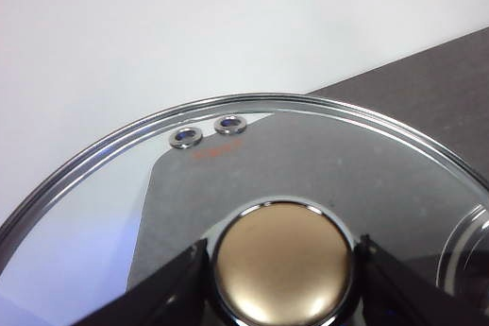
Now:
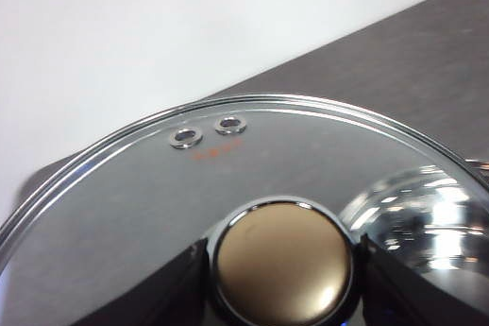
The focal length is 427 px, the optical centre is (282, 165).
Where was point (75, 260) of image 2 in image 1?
hidden
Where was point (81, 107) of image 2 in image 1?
[212, 89]
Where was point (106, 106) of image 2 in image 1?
[233, 89]
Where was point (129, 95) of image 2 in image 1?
[255, 81]
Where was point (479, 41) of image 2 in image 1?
out of view
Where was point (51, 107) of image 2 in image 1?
[187, 87]
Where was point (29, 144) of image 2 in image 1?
hidden
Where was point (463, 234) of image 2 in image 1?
out of view
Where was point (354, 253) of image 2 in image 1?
on the gripper
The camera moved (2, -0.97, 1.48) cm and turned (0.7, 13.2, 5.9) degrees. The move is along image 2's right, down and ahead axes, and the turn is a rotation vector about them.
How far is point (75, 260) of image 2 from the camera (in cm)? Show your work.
Same point in image 1: hidden, so can't triangulate
Depth: about 17.1 cm
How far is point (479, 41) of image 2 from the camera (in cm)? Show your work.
Same point in image 1: out of view, so can't triangulate
Depth: about 72.7 cm
